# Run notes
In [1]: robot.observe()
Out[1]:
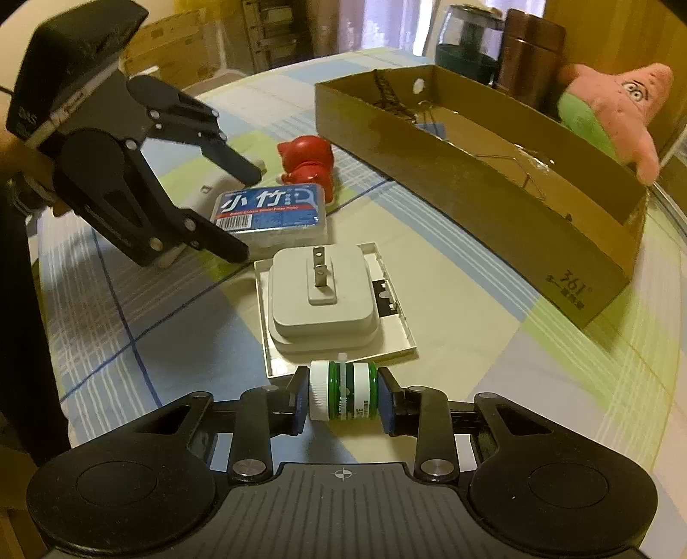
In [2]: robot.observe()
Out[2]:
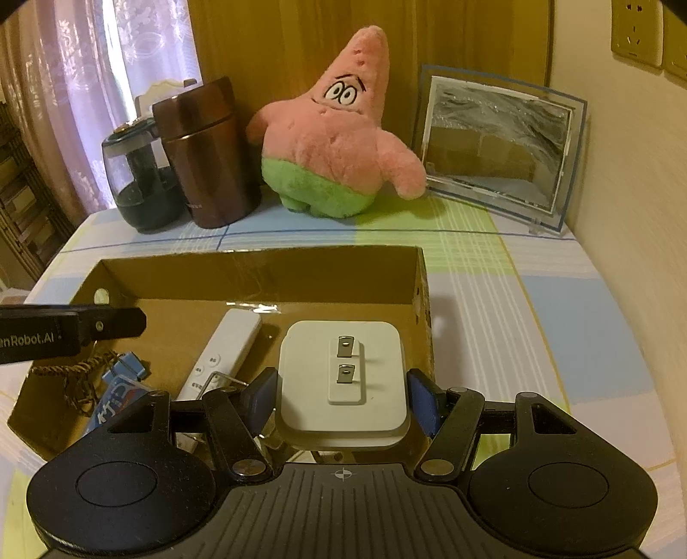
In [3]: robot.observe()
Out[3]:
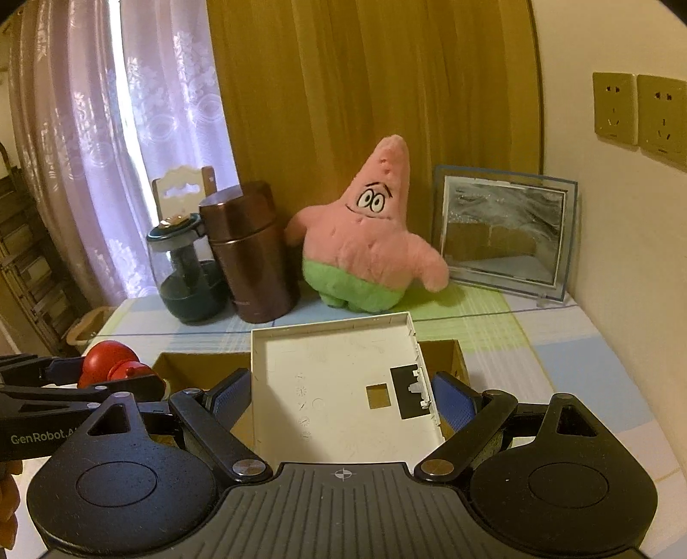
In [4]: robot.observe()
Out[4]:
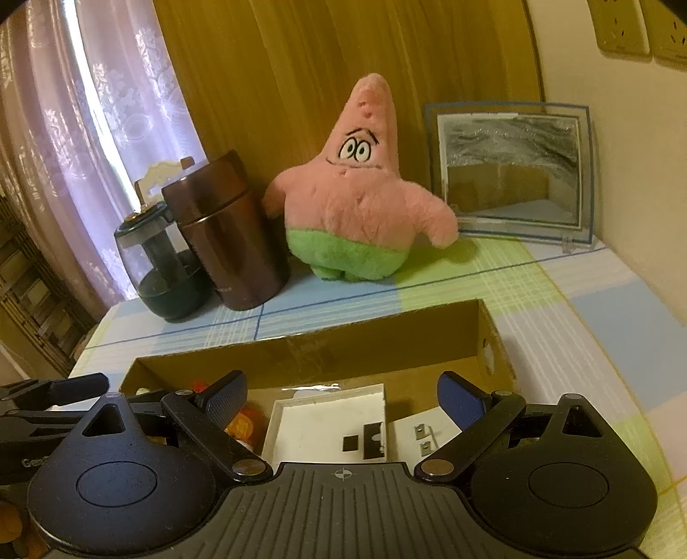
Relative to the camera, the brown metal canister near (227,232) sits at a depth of 36.1 cm.
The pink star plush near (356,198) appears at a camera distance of 31.6 cm.
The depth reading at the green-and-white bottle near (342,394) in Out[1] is 13.1 cm.
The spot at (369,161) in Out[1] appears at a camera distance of 29.3 cm.
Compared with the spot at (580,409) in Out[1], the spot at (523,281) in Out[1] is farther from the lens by 5.7 cm.
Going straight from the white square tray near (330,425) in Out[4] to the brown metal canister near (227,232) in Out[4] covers 25.6 cm.
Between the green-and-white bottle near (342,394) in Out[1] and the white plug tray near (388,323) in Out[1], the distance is 7.7 cm.
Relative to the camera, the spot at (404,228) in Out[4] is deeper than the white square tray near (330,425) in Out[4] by 11.8 cm.
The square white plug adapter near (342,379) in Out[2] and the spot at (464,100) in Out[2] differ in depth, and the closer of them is the square white plug adapter near (342,379) in Out[2].
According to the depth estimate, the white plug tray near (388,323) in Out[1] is 19.9 cm from the camera.
